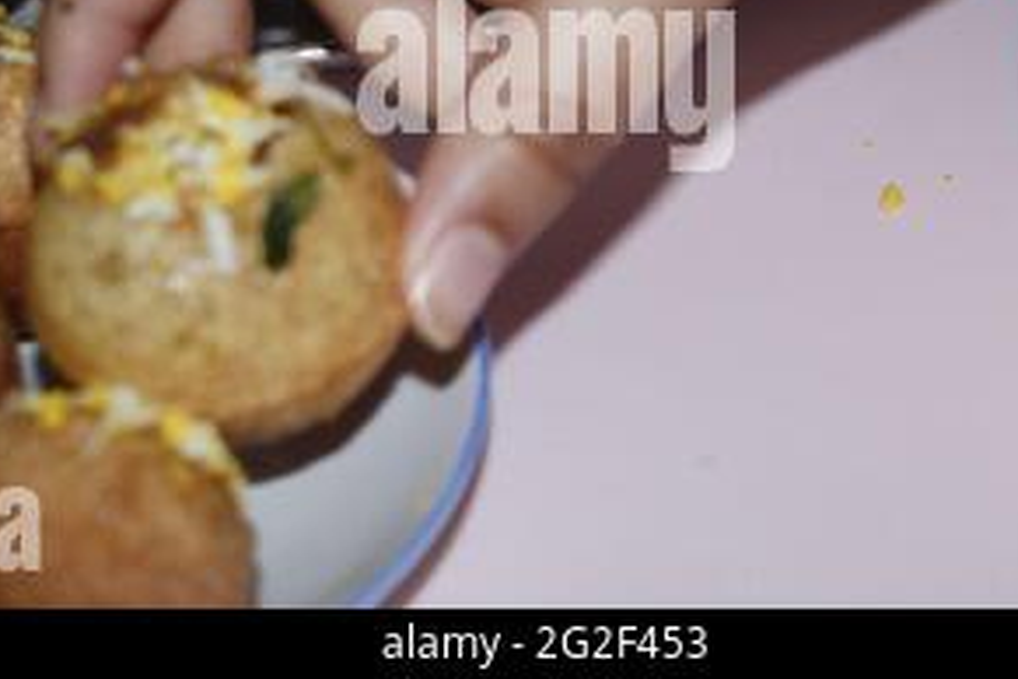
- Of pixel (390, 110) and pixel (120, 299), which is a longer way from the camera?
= pixel (390, 110)
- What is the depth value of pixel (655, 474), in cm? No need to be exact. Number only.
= 41
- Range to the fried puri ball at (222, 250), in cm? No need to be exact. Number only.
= 36
